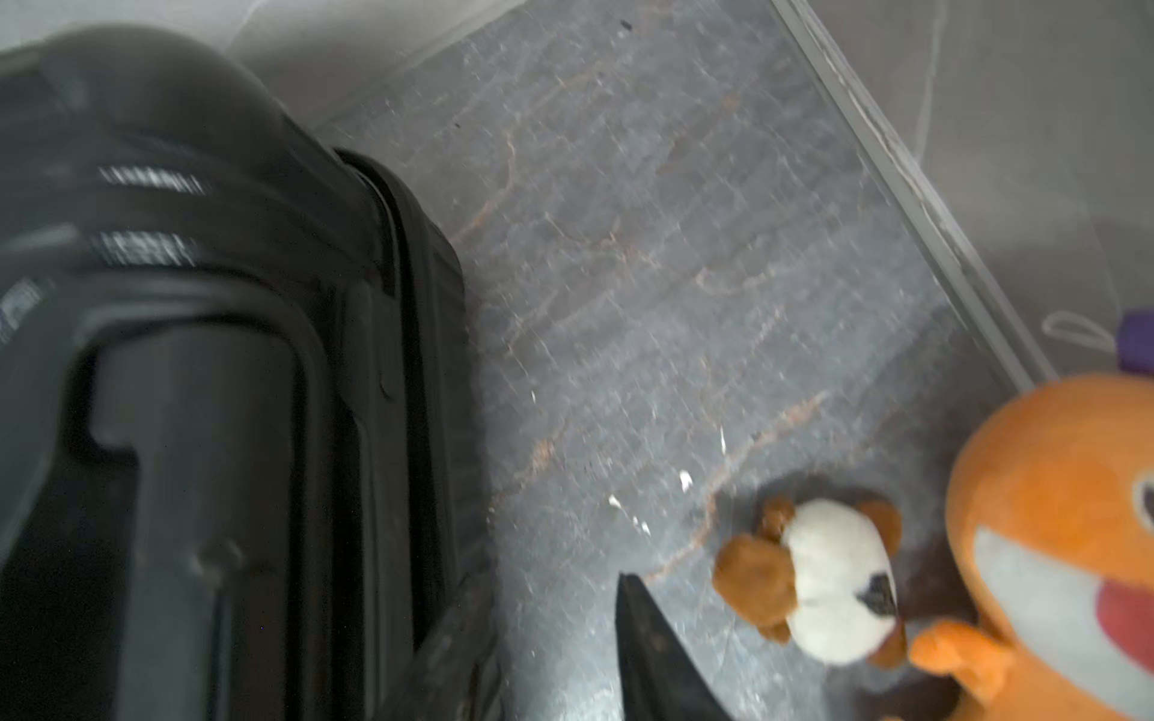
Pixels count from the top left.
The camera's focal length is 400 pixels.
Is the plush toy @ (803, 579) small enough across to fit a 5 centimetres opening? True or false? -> false
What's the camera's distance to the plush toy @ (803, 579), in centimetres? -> 21.0 centimetres
